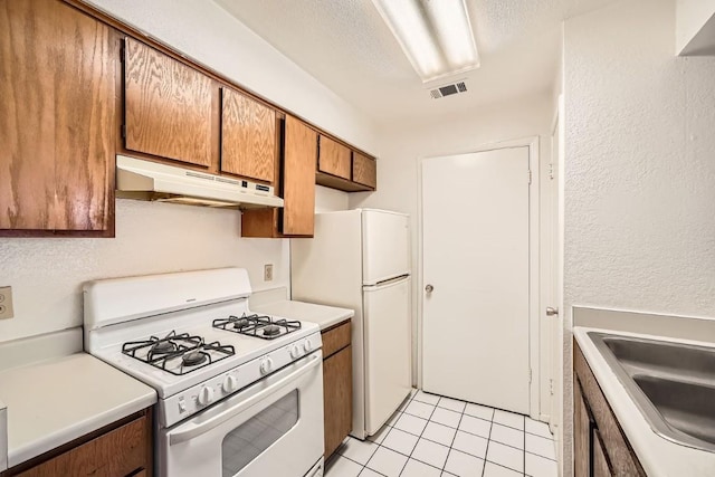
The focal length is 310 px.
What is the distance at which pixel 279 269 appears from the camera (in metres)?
2.20

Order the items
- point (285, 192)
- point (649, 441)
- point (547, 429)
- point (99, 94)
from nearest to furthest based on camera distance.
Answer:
point (649, 441) < point (99, 94) < point (285, 192) < point (547, 429)

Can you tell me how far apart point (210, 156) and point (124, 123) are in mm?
349

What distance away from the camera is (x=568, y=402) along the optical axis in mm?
1509

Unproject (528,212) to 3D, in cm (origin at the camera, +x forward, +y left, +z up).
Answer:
(229, -125, 19)

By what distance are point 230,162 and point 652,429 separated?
1712 millimetres

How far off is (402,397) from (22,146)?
2.50 m

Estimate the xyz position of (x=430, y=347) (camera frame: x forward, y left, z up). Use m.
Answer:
(2.65, -0.62, -0.93)

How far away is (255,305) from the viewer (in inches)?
79.2

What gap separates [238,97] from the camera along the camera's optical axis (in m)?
1.57

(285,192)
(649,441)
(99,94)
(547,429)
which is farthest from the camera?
(547,429)

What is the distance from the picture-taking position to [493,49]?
1725mm

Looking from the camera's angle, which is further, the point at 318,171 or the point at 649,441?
the point at 318,171

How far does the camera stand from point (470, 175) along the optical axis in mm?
2480

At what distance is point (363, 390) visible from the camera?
78.4 inches

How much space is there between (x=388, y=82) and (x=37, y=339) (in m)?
2.17

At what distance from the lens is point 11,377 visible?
1.01 metres

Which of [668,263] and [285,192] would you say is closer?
[668,263]

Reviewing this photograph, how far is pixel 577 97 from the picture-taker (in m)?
1.45

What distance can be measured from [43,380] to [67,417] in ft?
1.09

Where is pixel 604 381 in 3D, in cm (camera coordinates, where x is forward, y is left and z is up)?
(92, -73, -42)

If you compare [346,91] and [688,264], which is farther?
[346,91]

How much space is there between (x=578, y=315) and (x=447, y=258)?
3.86ft
